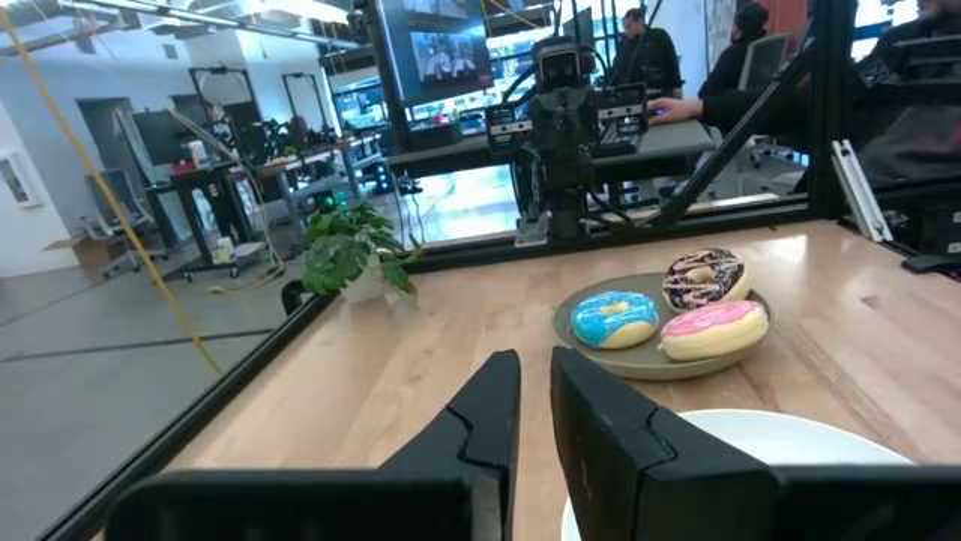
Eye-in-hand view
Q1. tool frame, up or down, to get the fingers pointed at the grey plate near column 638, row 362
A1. down

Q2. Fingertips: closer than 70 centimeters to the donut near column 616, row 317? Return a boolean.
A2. true

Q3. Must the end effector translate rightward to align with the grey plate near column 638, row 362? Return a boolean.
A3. true

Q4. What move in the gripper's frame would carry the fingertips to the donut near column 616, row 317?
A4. 10.9 centimeters right, then 13.2 centimeters down, then 30.7 centimeters forward

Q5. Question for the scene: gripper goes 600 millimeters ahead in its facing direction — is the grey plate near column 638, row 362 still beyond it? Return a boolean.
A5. false

